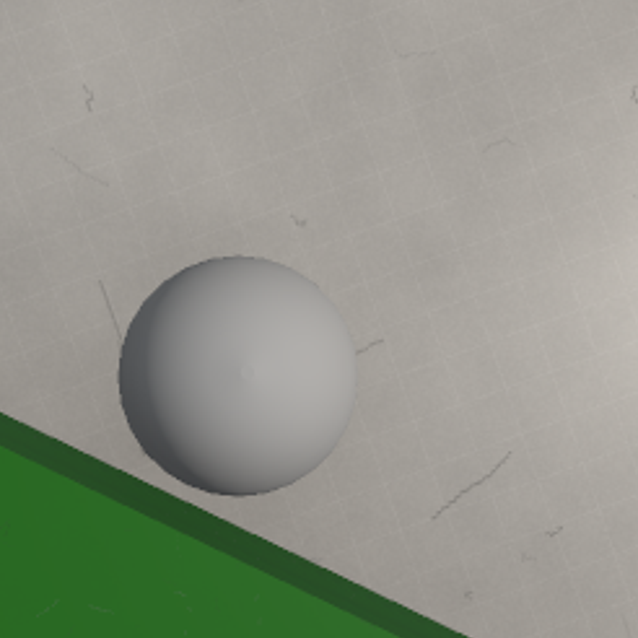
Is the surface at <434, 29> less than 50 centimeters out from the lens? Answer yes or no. yes
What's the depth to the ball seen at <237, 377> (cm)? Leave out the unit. 13.8
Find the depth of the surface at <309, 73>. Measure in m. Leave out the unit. 0.186
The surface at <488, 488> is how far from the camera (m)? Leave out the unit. 0.184
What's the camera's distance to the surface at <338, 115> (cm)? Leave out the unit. 18.6
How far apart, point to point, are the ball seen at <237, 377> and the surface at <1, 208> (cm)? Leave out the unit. 6.6
